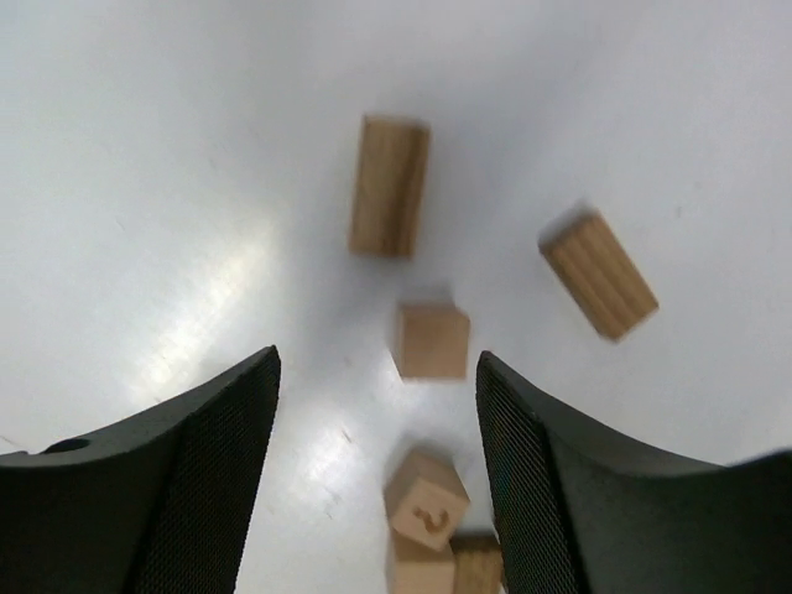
Estimate the physical length of the dark brown rectangular wooden block at (394, 145) from the picture. Answer in cm.
6.0cm
For a two-finger grasp, how wide is the question-mark cube at (427, 500) in cm?
3.9cm
How far is the question-mark cube at (427, 500) from me, looking through this camera in cm?
22.7cm
Could you tell me the width of the dark brown rectangular wooden block at (394, 145) in cm?
2.9cm
